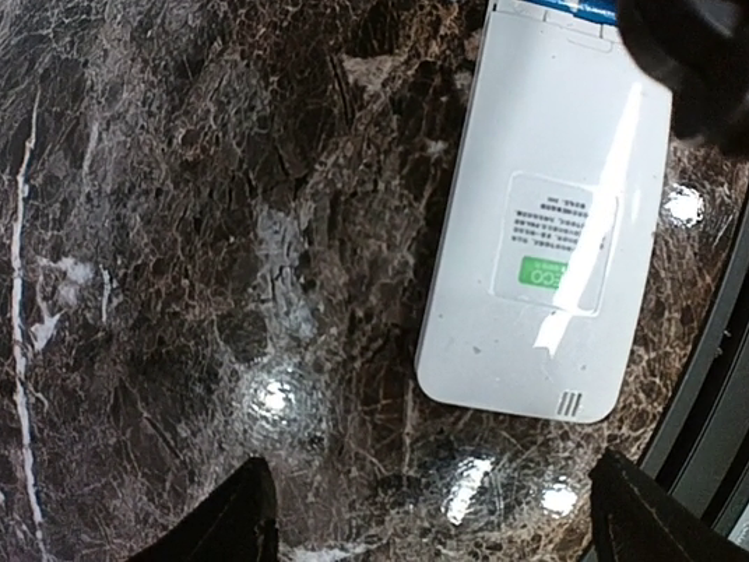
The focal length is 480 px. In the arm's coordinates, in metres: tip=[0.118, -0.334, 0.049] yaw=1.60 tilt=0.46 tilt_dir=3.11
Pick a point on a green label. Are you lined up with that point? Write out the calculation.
Green label: pixel (537, 271)
Going straight down, the gripper lands at: (430, 420)
Offset right in the image ≈ 0.026 m
Offset up in the image ≈ 0.044 m
Image right, in the arm's axes = (cos(yaw), sin(yaw)) = (cos(1.60), sin(1.60)) = (-0.029, 1.000)
Image up, in the arm's axes = (-sin(yaw), cos(yaw)) = (-1.000, -0.029)
Move = offset right × image right + offset up × image up = 0.026 × (-0.029, 1.000) + 0.044 × (-1.000, -0.029) = (-0.045, 0.025) m
New position = tip + move = (0.118, -0.334) + (-0.045, 0.025) = (0.073, -0.309) m
Length of the move = √((-0.045)² + 0.025²) = 0.051 m
Lined up (within 0.02 m)? 0.051 ≥ 0.02, so no
